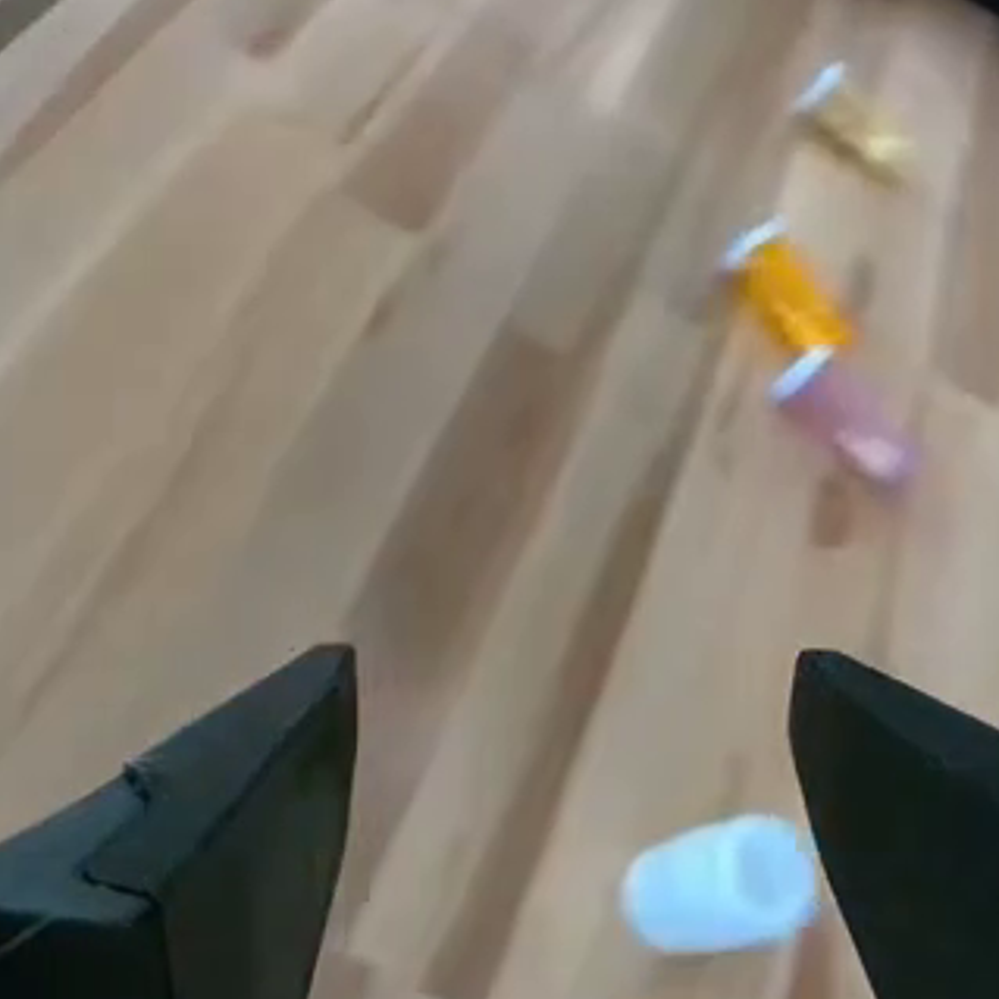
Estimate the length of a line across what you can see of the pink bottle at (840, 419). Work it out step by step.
Physical size ≈ 6.5 cm
Edges: (794, 366), (896, 484)
Apparent size = √((896 − 794)² + (484 − 366)²) = 156 px
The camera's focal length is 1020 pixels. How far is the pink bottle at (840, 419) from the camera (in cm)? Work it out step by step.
Distance from the camera = focal length × physical size ÷ apparent size = 1020 × 6.5 ÷ 156 = 42.5 cm
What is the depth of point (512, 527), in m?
0.354
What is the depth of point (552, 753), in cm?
32.2
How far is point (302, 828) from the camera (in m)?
0.084
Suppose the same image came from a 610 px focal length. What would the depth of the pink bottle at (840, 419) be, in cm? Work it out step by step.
Distance from the camera = focal length × physical size ÷ apparent size = 610 × 6.5 ÷ 156 = 25.4 cm
